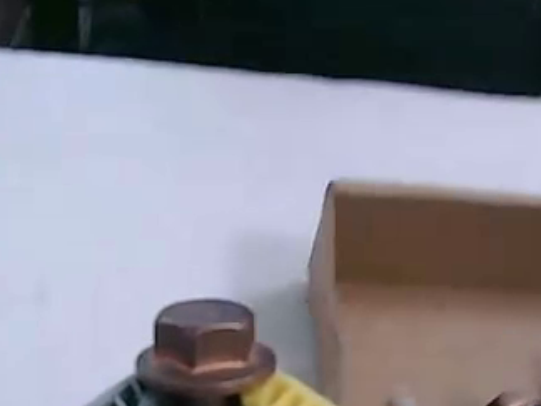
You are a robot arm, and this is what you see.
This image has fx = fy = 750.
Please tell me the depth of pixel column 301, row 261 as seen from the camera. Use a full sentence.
The estimated depth of pixel column 301, row 261 from the camera is 32.8 centimetres.
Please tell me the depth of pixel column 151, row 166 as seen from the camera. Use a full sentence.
The estimated depth of pixel column 151, row 166 from the camera is 36.1 centimetres.
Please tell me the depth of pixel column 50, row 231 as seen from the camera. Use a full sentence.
The estimated depth of pixel column 50, row 231 from the camera is 31.4 centimetres.
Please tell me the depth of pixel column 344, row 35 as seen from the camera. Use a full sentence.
The estimated depth of pixel column 344, row 35 from the camera is 68.8 centimetres.
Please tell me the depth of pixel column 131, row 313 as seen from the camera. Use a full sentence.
The estimated depth of pixel column 131, row 313 from the camera is 28.6 centimetres.
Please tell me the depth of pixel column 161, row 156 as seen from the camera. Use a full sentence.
The estimated depth of pixel column 161, row 156 from the camera is 37.0 centimetres.
